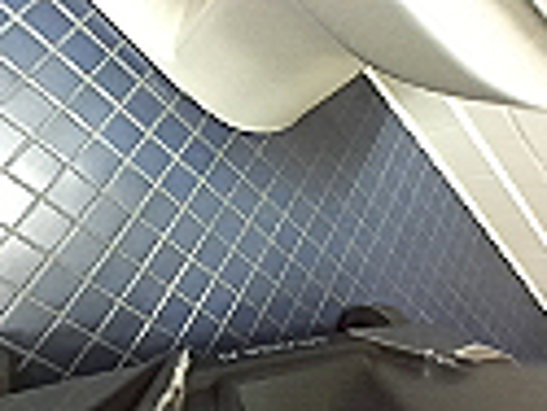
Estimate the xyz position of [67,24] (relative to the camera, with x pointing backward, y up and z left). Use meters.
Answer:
(-0.500, 0.240, 0.271)

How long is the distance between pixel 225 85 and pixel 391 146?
46.3 cm

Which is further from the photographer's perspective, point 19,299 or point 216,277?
point 216,277

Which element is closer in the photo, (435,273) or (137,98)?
(137,98)

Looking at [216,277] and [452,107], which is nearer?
[216,277]

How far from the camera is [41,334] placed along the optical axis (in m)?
0.442

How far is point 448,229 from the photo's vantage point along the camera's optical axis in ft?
3.202

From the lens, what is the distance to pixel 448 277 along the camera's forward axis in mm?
959

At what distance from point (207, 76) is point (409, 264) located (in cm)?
59.2

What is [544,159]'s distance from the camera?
2.846 feet

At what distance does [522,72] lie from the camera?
0.994ft

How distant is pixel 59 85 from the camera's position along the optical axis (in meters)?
0.485

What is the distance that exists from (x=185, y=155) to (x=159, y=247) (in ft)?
0.471

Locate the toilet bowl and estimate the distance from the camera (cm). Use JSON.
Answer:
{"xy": [255, 63], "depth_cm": 50.4}

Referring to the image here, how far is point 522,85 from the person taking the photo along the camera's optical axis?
1.026 feet

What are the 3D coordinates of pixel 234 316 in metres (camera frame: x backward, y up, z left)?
(-0.602, -0.174, 0.062)

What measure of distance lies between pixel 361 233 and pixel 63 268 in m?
0.542

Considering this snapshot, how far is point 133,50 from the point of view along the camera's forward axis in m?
0.548
